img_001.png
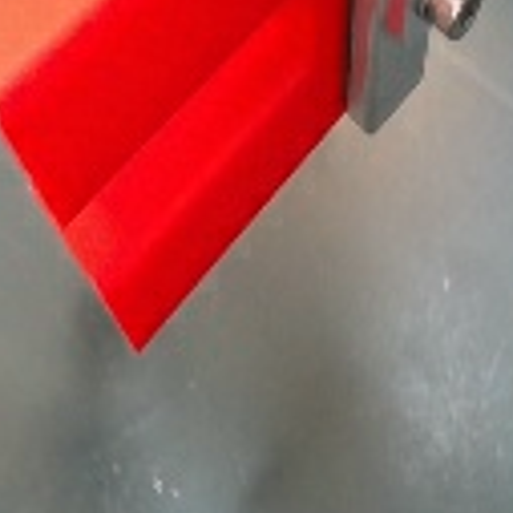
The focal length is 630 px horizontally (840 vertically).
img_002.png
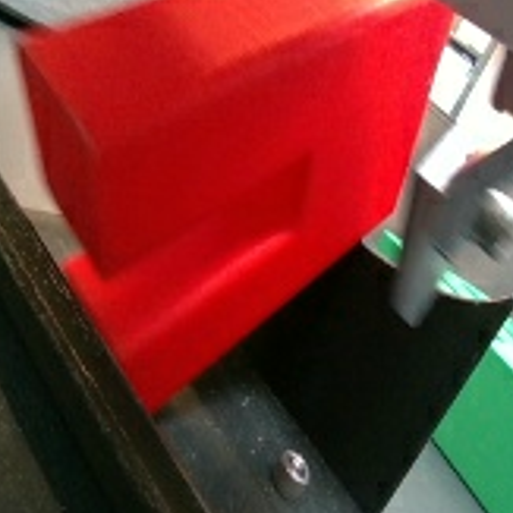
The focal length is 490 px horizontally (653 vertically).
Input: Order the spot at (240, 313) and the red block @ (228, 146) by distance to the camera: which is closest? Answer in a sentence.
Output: That would be the red block @ (228, 146).
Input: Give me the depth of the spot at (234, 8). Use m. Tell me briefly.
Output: Roughly 0.095 m.
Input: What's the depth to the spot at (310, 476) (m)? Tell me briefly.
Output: 0.148 m.
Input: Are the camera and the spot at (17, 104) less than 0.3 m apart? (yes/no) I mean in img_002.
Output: yes
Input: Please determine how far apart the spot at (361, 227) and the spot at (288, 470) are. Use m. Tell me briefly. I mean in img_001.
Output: ~0.080 m
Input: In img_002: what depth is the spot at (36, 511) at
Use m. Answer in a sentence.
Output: It's about 0.097 m away.
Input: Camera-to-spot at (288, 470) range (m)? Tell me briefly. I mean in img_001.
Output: Close to 0.237 m.
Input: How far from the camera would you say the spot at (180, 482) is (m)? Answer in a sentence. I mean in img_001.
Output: That's 0.241 m.
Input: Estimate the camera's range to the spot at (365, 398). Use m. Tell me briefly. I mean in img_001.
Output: 0.243 m.
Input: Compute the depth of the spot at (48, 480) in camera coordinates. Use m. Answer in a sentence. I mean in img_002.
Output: It's roughly 0.104 m from the lens.
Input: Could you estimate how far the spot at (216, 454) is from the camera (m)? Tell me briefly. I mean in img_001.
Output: 0.243 m or so.
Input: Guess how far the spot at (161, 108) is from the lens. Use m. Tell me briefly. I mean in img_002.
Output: Roughly 0.078 m from the viewpoint.
